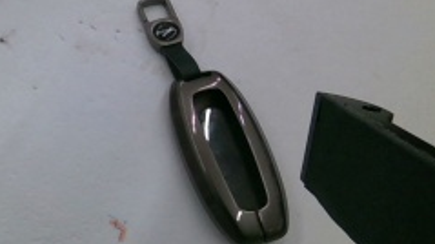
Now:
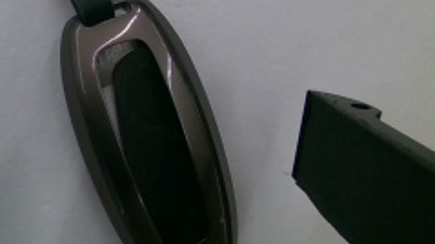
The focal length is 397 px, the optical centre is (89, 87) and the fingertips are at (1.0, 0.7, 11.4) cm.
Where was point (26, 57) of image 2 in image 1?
[144, 104]
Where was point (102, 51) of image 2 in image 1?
[196, 95]
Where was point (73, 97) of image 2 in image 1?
[177, 122]
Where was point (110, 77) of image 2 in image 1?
[200, 110]
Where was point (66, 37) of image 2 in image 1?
[172, 90]
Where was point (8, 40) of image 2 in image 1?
[133, 95]
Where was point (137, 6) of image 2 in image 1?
[215, 74]
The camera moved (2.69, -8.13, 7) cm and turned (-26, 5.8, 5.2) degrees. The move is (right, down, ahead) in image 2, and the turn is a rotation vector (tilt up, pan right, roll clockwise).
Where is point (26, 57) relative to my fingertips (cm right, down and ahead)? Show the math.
Match in image 1: (144, 104)
Lens distortion: small
With the camera's turn undone = (144, 104) rotated by (26, -5.8, -5.2) degrees = (99, -89)
Parallax in y = -89 - 57 = -146 px
Pixels from centre = -89 - 87 = -176 px
Depth = (focal length * move down - pixels from centre * move ahead) / parallax = (397 * (-8.13) - (-176) * 7) / (-146) = (-3227.61 - (-1232)) / (-146) = -1995.61 / (-146) = 13.7 cm
Right of the camera = (x - centre x) * depth / focal length = (26 - 89) * 13.7 / 397 = -2.2 cm
Down from the camera = (y - centre y) * depth / focal length = (57 - 87) * 13.7 / 397 = -1.0 cm
Offset = (right, down, depth) - fingertips = (-2.2, -1.0, 13.7) - (1.0, 0.7, 11.4) = (-3.2, -1.7, 2.3) cm
Is that point where the fingertips would close? no
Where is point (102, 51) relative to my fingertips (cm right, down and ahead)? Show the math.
Match in image 1: (196, 95)
Lens distortion: small
With the camera's turn undone = (196, 95) rotated by (26, -5.8, -5.2) degrees = (154, -104)
Parallax in y = -104 - 51 = -155 px
Pixels from centre = -104 - 87 = -191 px
Depth = (focal length * move down - pixels from centre * move ahead) / parallax = (397 * (-8.13) - (-191) * 7) / (-155) = (-3227.61 - (-1337)) / (-155) = -1890.61 / (-155) = 12.2 cm
Right of the camera = (x - centre x) * depth / focal length = (102 - 89) * 12.2 / 397 = 0.4 cm
Down from the camera = (y - centre y) * depth / focal length = (51 - 87) * 12.2 / 397 = -1.1 cm
Offset = (right, down, depth) - fingertips = (0.4, -1.1, 12.2) - (1.0, 0.7, 11.4) = (-0.6, -1.8, 0.8) cm
Is that point where the fingertips would close? maybe
